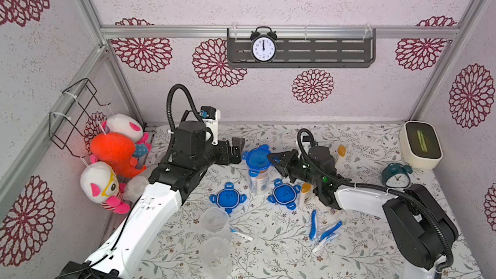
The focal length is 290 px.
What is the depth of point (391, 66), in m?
1.08
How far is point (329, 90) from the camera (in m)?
1.17
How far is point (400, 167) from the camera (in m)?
0.99
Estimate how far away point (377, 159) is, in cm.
112.7
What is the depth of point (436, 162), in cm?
105.0
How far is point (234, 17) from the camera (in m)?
0.93
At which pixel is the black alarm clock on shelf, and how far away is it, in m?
(263, 46), 0.915 m
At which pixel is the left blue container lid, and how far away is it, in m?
(229, 198), 1.012 m
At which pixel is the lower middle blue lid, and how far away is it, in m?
(285, 194), 1.020 m
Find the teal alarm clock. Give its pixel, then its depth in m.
(396, 175), 0.994 m
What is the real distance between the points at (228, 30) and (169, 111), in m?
0.47
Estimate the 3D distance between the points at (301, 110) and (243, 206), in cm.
50.9
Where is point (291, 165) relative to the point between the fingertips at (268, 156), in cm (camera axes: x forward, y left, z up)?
-7.9, -6.6, -2.6
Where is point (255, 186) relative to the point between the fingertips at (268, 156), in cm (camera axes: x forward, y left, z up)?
6.9, 4.3, -10.3
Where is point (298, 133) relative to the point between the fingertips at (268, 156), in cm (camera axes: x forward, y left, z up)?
-11.3, -8.1, 6.4
